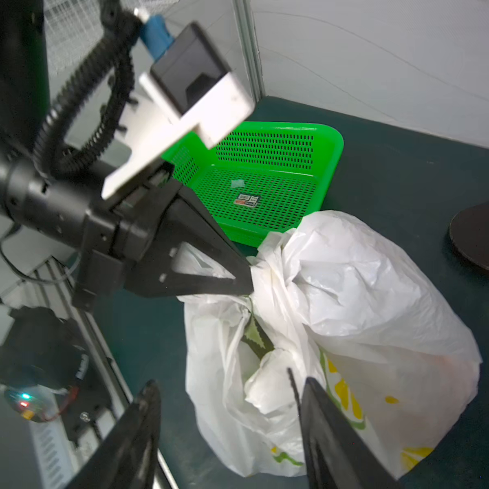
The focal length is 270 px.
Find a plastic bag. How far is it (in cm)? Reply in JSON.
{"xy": [355, 305], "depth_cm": 17.6}
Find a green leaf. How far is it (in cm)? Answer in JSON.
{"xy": [256, 334], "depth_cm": 19.7}
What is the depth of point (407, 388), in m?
0.219
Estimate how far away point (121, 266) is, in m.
0.139
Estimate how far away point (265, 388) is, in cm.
17.2
